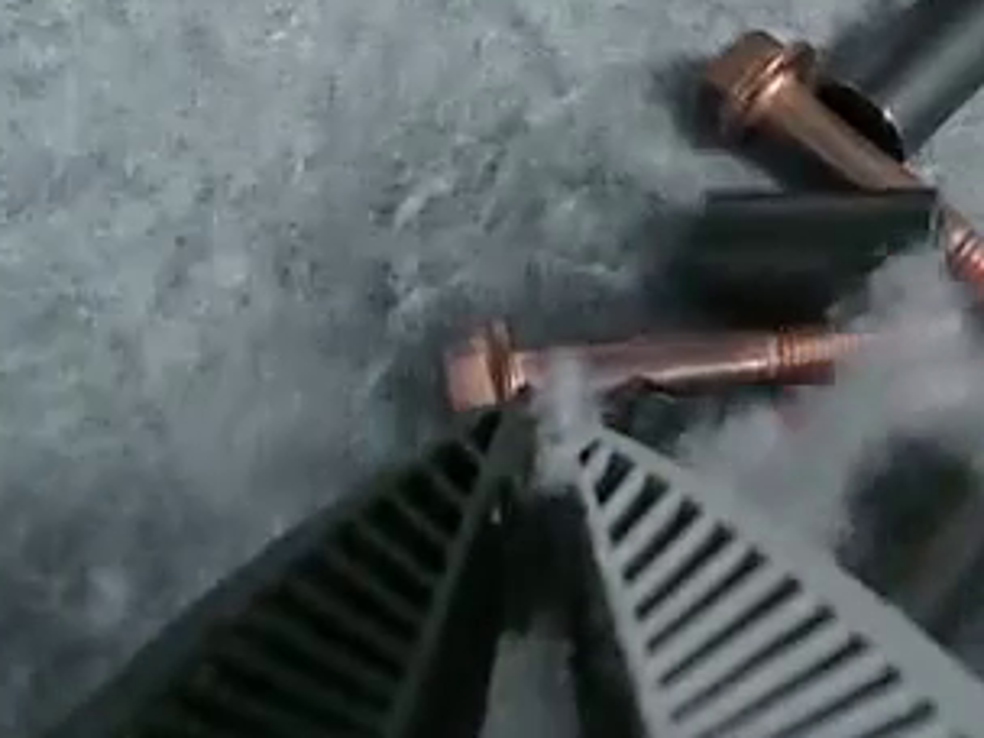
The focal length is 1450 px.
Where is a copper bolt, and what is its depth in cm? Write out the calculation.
Location: (487, 367)
Endpoints: (444, 370), (869, 333)
Apparent size = √((869 - 444)² + (370 - 333)²) = 427 px
Physical size ≈ 6.2 cm
Depth = focal length × physical size / apparent size = 1450 × 6.2 / 427 = 21.1 cm
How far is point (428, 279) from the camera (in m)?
0.216
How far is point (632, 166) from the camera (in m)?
0.228
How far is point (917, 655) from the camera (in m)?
0.095
